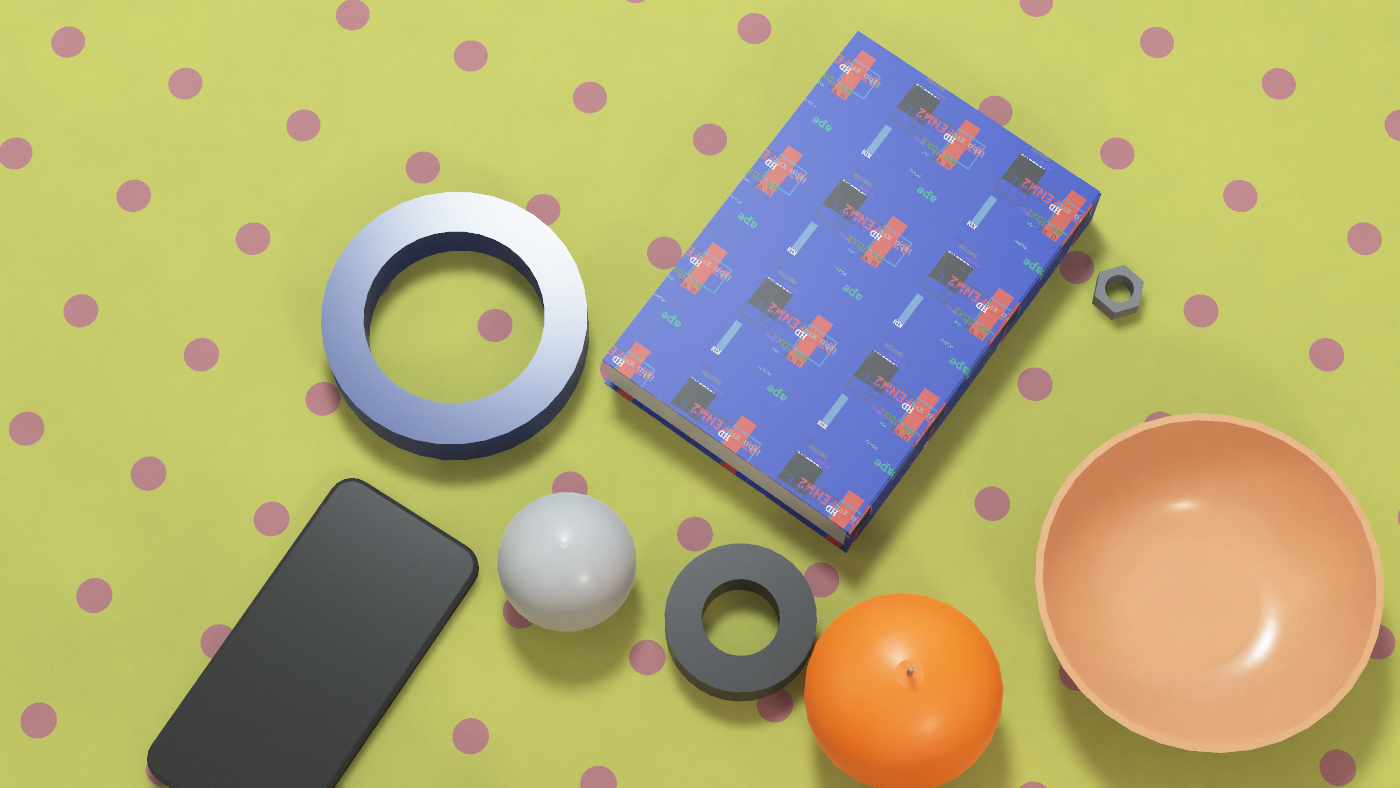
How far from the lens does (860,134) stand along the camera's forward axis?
4.122 ft

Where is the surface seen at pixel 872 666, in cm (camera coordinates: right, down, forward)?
(6.7, 10.6, 115.0)

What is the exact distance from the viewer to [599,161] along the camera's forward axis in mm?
1288

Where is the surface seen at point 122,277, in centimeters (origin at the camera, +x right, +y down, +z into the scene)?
(-24.8, -5.0, 127.2)

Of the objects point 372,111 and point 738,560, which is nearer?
point 738,560

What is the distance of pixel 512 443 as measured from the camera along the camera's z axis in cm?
124.4

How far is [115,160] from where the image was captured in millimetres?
1287

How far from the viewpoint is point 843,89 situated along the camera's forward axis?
126.2 centimetres

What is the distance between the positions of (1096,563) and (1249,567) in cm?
6.4

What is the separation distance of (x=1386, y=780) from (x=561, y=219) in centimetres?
41.8

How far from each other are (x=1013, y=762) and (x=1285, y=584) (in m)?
0.136

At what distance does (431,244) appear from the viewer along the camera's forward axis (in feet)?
4.143

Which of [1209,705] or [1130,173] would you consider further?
[1130,173]

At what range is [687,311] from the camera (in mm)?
1233

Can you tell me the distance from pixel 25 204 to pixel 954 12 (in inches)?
16.31

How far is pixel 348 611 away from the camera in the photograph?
1.220 m

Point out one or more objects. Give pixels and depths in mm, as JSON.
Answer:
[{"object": "nut", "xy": [1121, 278], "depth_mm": 1266}]
